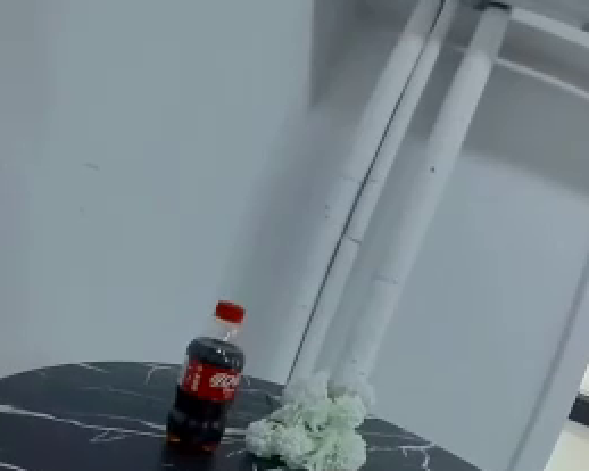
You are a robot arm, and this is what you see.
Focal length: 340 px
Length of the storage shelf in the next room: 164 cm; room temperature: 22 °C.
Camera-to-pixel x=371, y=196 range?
~88.0 cm

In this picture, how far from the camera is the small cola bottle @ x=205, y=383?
~31.4 cm

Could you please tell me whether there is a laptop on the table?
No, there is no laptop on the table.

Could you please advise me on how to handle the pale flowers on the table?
Please hold them gently from below so that the petals aren't crushed.

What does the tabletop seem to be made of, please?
Black marble or a marble-look material

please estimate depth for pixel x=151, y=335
~81.3 cm

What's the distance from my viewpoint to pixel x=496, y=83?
~108.0 cm

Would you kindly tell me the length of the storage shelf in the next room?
The storage shelf in the next room is 164 cm long.

